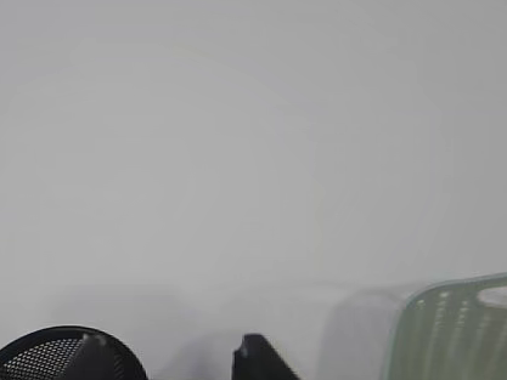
Prompt: how do i move the hand so it points straight at the green basket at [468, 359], left/right and up/down
Use m. Digits only. Count left and up as positive.
Response: (-0.157, -0.117)

Prompt: How far ahead, along the approach direction, is the green basket from the gripper fingers? Use m. Digits only.
Response: 0.150

